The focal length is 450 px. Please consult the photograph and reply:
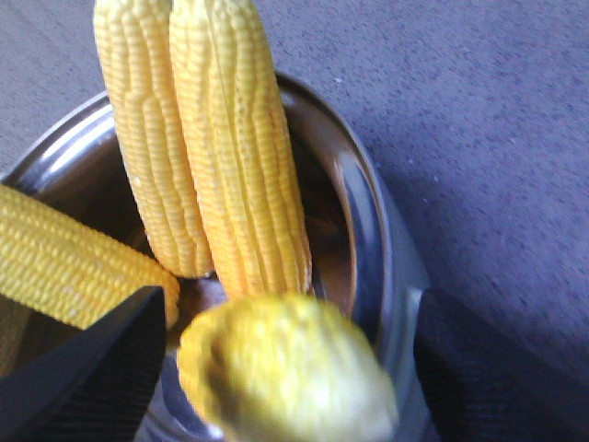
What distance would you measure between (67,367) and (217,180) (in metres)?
0.128

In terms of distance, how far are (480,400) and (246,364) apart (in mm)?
59

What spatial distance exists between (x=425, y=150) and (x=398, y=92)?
0.064 meters

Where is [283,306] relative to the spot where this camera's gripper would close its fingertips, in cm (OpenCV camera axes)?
(-0.3, -0.2, 0.9)

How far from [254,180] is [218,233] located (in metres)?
0.037

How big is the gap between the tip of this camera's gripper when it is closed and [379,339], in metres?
0.049

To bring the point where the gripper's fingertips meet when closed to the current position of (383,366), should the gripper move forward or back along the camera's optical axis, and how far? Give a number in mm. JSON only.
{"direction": "forward", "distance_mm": 30}

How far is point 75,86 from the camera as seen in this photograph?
0.539 meters

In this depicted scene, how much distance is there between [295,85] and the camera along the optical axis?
211 mm

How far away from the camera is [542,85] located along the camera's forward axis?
0.333 meters

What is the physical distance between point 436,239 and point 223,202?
16.2 cm

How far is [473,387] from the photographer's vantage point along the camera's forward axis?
3.54 inches

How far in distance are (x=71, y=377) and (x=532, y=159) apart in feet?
1.017

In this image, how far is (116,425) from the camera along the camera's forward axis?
9.1 centimetres

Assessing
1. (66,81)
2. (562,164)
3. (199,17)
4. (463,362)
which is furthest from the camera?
(66,81)

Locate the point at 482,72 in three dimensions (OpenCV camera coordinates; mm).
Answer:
(146, -105, 356)

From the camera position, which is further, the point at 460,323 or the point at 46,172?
the point at 46,172

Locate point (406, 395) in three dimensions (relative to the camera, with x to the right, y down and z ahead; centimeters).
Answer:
(3.8, 6.3, 15.5)

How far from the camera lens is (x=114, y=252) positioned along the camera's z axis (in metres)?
0.243

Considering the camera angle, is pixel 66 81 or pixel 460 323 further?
pixel 66 81

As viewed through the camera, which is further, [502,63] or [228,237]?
[502,63]

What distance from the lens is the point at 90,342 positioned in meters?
0.087

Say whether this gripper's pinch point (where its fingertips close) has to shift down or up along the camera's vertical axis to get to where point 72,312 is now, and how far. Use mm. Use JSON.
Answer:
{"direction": "down", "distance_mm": 22}

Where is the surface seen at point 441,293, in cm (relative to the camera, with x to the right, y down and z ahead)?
(3.8, 2.2, 11.8)

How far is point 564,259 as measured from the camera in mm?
272

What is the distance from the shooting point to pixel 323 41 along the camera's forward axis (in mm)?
433

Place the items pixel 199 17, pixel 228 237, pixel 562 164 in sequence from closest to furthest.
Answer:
pixel 199 17 → pixel 228 237 → pixel 562 164
